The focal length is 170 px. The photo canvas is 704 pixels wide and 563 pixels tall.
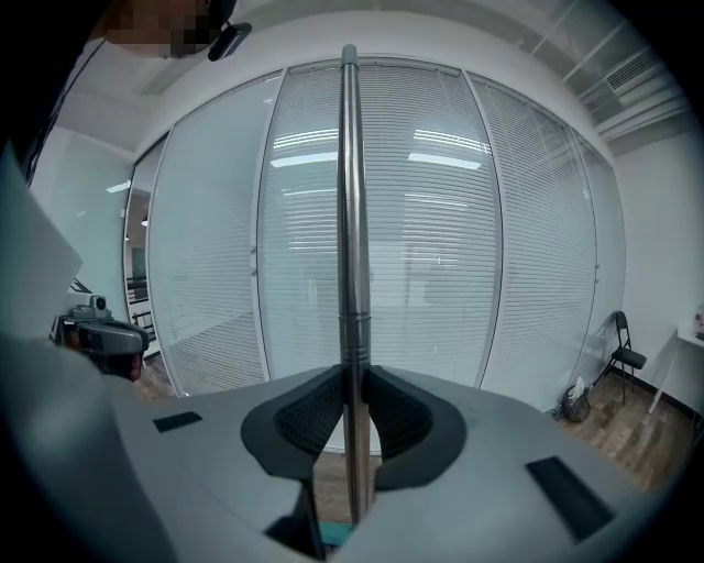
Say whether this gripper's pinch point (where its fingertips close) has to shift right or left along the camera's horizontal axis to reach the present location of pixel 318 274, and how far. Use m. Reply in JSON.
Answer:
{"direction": "left", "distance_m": 0.146}

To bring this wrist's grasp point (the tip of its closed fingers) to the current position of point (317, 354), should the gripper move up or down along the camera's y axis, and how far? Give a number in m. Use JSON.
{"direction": "down", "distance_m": 0.259}

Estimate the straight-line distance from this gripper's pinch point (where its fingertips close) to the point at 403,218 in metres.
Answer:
0.632

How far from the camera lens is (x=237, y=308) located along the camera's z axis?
692 mm

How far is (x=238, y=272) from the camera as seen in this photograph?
2.204 feet

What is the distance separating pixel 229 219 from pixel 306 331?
0.645 meters

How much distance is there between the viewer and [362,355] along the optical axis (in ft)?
0.341

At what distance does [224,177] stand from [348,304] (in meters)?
1.010

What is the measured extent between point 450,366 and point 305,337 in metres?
0.685

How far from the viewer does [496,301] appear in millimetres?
618

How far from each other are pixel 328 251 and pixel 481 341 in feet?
2.629

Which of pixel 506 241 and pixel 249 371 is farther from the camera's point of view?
pixel 249 371

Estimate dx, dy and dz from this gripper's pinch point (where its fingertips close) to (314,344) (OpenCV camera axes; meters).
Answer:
(-0.179, 0.211, 0.590)

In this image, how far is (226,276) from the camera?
0.678 metres

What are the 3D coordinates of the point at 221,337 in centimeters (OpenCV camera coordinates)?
(-71.2, 27.6, 71.7)

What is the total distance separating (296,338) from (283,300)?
0.176 m

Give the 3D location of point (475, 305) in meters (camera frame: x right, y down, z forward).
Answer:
(0.522, 0.088, 0.632)

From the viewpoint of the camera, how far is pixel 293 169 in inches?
24.22

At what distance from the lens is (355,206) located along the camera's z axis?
10.4 centimetres

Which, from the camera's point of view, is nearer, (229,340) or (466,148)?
(466,148)

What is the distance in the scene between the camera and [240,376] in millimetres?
739

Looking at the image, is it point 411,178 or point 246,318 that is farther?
point 246,318

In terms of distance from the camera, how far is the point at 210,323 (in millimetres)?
713

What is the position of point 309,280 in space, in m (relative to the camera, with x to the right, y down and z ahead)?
(-0.191, -0.016, 0.667)

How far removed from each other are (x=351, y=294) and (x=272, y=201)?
2.434 feet
